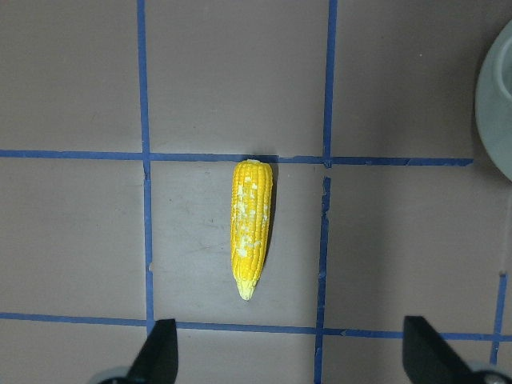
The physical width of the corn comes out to 0.046 m.
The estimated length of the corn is 0.186 m.
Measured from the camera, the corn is 0.445 m away.
